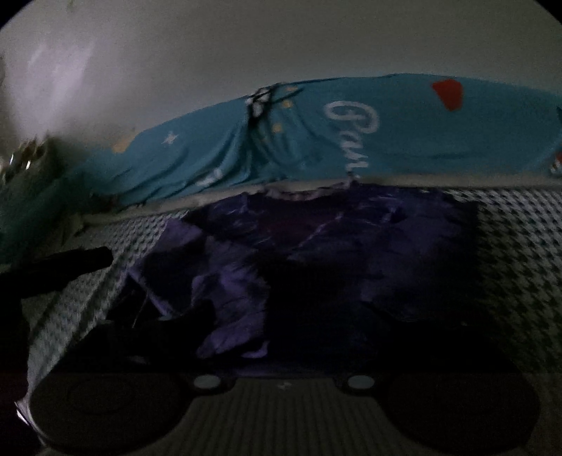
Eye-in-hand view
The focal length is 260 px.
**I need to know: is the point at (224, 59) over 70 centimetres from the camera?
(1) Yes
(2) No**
(2) No

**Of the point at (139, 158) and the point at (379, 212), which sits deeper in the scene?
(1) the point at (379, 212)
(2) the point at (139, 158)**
(2) the point at (139, 158)

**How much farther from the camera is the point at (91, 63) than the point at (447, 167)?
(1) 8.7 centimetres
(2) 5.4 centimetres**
(1) 8.7 centimetres

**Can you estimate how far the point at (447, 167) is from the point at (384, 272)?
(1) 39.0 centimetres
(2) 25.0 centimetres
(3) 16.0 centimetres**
(2) 25.0 centimetres

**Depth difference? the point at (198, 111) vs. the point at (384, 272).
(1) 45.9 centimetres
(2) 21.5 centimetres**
(2) 21.5 centimetres

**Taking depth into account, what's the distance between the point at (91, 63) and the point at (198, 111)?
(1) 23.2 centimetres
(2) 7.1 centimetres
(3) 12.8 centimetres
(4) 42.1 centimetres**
(4) 42.1 centimetres

